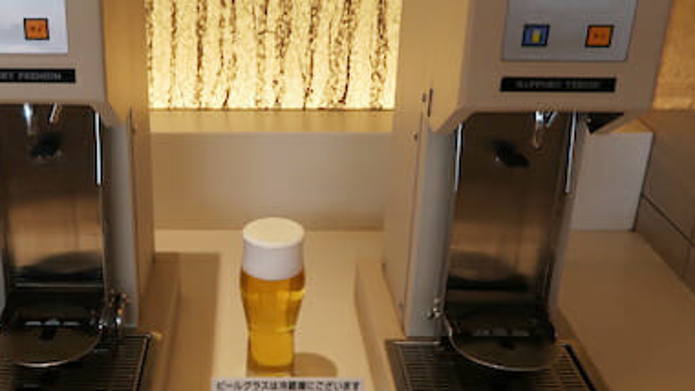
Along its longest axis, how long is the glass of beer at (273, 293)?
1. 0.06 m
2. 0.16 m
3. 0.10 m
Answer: 2
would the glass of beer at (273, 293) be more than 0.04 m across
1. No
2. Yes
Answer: 2
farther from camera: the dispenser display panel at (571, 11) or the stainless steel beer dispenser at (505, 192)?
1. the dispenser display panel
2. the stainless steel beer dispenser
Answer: 2
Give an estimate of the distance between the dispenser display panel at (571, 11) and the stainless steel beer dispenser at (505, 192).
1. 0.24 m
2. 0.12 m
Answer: 1
